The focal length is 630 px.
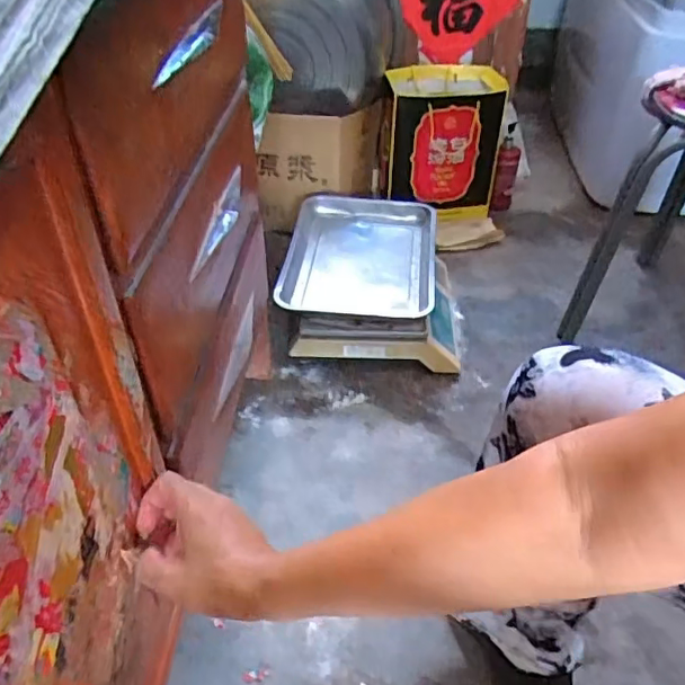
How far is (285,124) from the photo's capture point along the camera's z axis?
129.7 cm

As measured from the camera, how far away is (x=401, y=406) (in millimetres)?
1091

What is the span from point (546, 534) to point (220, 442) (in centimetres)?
71.9

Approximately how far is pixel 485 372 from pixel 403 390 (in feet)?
0.534

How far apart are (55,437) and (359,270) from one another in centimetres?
89.4

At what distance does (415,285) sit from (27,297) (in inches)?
34.78

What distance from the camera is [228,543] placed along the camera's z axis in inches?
17.72

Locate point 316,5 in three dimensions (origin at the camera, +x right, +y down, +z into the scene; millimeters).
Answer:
(-51, -645, 1205)

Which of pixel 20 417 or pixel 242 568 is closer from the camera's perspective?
pixel 20 417

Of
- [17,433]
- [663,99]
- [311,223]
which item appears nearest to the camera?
[17,433]

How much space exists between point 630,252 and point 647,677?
0.900 meters

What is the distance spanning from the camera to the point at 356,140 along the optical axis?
53.43 inches

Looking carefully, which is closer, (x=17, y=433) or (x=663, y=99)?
(x=17, y=433)

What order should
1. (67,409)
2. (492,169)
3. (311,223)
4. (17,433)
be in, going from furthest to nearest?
(492,169) → (311,223) → (67,409) → (17,433)

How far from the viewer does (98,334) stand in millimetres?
407

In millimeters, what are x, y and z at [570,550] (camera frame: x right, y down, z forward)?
(127, 115, 350)

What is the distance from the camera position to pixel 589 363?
472mm

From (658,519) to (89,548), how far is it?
0.337 metres

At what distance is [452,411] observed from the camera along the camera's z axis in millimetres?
1085

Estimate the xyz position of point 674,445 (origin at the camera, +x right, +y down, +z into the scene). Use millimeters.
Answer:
(153, 47, 290)

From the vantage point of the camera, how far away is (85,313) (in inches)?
15.36

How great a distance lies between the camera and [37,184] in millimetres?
329

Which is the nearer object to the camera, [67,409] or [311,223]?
[67,409]
